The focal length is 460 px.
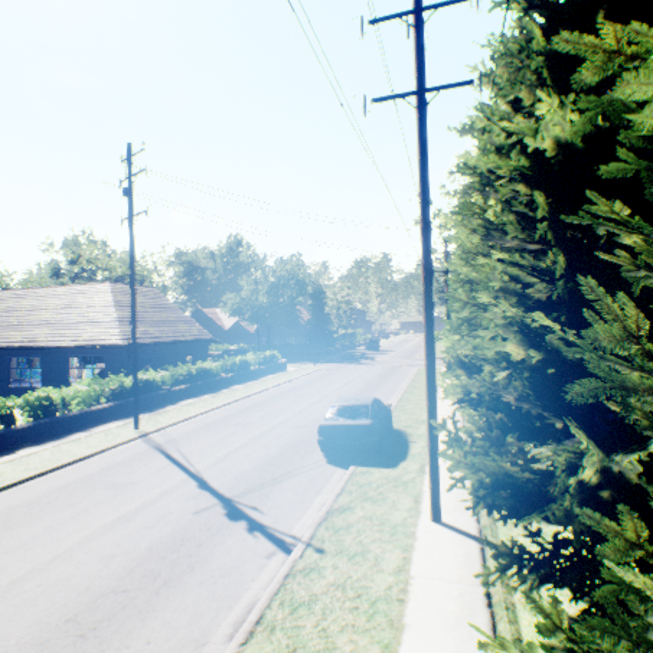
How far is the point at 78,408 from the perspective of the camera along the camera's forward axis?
67.9 feet

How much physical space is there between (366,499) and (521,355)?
6017mm

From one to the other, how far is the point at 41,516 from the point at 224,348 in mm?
54780

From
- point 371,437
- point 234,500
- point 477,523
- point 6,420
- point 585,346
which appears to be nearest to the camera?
point 585,346

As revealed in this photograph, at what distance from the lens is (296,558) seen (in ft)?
27.0

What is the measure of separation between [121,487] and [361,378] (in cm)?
2549

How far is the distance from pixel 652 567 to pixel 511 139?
5.87 m

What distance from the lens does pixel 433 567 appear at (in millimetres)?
8041

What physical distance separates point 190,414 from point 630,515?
21.2 m

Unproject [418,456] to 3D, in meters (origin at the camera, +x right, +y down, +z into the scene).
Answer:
(2.75, 3.99, 14.60)

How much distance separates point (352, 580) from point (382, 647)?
158 cm

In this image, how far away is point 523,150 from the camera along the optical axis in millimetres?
6590

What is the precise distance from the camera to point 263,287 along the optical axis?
6903cm

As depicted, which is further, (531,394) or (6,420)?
(6,420)

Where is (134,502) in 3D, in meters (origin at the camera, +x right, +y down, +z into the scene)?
(-4.76, 4.34, 11.02)

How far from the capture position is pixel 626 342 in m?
2.03

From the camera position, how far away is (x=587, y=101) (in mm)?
2355

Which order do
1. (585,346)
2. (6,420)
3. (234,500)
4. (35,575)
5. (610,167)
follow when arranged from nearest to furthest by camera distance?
(610,167), (585,346), (35,575), (234,500), (6,420)

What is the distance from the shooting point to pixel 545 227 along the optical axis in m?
6.08

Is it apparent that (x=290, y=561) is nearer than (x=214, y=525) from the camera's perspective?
Yes

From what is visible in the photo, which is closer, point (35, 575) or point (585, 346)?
point (585, 346)

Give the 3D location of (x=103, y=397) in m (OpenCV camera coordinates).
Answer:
(-11.32, 3.57, 22.28)

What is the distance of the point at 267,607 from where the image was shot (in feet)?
22.3
